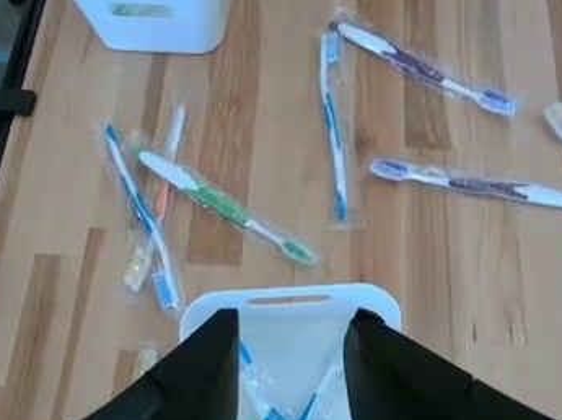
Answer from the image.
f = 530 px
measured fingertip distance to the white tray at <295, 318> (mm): 279
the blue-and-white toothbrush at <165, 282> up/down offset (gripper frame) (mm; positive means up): -120
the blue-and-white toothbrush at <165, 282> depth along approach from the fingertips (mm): 283
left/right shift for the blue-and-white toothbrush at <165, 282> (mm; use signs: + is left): 72
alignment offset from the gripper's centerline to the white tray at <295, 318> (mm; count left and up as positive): (-27, -131)
